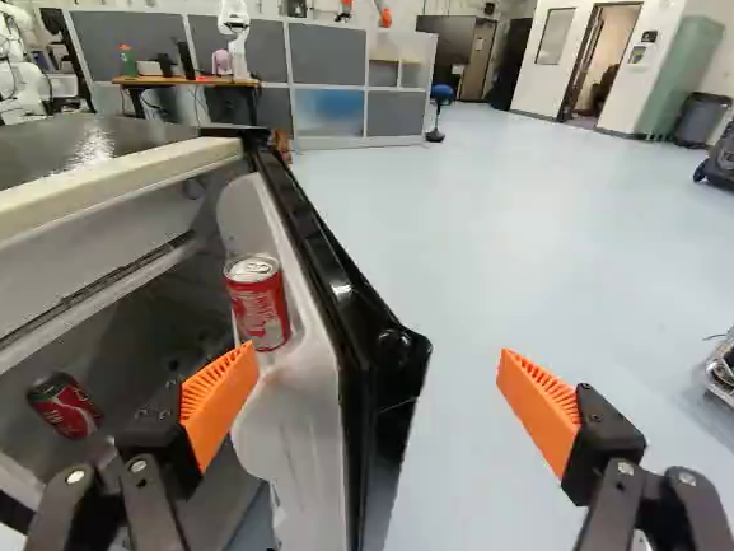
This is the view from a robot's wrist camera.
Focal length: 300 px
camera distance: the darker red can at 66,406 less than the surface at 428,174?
yep
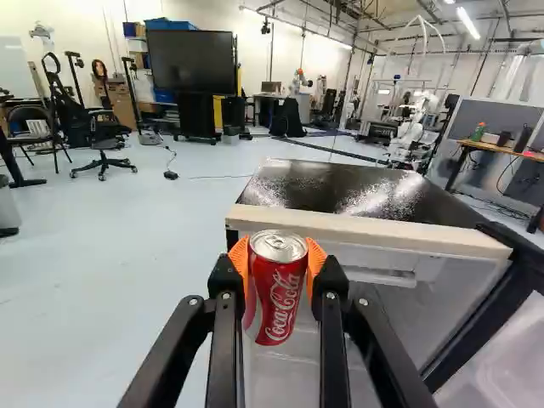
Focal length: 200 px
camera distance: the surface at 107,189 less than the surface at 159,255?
nope
